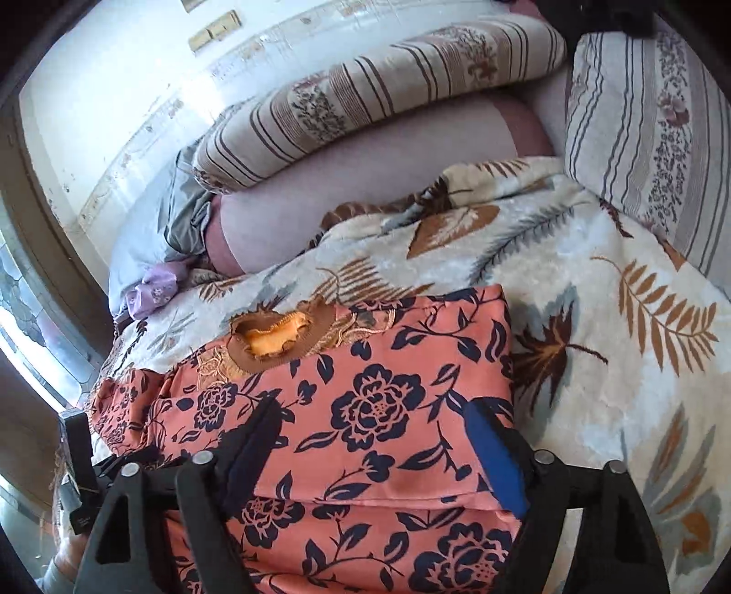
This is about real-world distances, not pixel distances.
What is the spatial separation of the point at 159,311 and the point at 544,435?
783mm

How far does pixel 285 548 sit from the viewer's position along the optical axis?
0.150 metres

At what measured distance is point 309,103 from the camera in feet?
1.078

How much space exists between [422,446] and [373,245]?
30.8 cm

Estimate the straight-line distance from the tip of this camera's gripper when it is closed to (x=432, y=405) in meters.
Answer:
0.082

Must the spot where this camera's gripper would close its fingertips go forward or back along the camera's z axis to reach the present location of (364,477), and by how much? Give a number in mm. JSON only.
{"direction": "forward", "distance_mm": 41}

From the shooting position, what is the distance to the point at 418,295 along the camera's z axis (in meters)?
0.305

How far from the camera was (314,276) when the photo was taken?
0.419m

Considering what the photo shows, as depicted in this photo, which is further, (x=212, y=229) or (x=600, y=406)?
(x=212, y=229)

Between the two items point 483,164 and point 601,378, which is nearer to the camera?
point 601,378

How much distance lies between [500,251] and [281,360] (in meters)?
0.283

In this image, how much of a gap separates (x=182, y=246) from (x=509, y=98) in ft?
2.641

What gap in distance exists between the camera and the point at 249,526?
6.66 inches

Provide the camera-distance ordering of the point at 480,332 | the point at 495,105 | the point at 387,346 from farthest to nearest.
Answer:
the point at 495,105, the point at 387,346, the point at 480,332

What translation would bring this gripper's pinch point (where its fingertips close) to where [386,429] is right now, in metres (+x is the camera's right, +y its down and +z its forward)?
(0.010, 0.042, 0.066)

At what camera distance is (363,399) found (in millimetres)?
222

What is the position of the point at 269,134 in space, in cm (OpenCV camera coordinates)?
(-16.5, -30.8, 36.4)

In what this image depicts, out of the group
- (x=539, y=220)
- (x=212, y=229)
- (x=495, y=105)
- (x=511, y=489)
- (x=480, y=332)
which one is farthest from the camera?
(x=212, y=229)

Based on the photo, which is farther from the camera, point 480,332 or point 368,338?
point 368,338

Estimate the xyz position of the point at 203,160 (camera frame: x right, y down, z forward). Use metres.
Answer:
(-0.300, -0.291, 0.378)

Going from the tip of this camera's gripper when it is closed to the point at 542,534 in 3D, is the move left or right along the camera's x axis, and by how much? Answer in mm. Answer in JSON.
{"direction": "right", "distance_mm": 40}

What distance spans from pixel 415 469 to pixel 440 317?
0.432 ft

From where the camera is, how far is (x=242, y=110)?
36.1 cm

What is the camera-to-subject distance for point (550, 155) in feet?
1.330

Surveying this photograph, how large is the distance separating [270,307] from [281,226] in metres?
0.202

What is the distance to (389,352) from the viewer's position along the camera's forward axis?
0.246 m

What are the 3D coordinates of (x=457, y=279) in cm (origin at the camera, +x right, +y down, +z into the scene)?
(9.6, -4.7, 30.1)
